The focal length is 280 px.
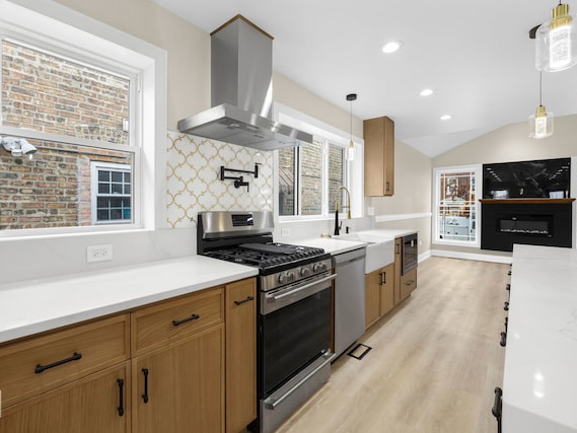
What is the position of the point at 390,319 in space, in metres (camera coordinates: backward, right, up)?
(-3.28, 1.19, -1.20)

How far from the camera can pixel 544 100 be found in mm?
3485

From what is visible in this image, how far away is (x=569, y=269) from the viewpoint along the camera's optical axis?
1.73 metres

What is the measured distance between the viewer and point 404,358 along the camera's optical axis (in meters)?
2.47

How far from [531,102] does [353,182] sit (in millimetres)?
2360

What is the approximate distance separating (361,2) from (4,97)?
209 centimetres

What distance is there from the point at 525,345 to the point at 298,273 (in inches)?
46.7

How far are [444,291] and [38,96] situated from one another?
5083 millimetres

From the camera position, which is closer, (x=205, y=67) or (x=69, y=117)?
(x=69, y=117)

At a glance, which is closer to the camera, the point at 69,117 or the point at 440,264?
the point at 69,117

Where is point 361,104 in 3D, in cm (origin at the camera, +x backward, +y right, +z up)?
(-359, 93, 142)

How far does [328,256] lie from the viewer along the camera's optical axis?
6.83 feet

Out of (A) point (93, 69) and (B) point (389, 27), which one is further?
(B) point (389, 27)

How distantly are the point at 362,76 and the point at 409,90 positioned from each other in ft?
2.32

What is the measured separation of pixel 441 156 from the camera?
7.19m

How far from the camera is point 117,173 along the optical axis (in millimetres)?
1758

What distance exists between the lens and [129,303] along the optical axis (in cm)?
105

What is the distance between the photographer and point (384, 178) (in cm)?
408

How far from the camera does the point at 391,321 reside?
3222 millimetres

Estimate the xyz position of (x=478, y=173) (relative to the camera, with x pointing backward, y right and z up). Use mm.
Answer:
(-6661, 4443, 998)

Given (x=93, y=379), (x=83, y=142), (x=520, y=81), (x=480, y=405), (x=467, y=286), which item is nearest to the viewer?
(x=93, y=379)

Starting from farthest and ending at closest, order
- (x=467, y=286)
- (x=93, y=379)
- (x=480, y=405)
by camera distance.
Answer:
(x=467, y=286) → (x=480, y=405) → (x=93, y=379)

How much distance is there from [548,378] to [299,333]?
1.39 m
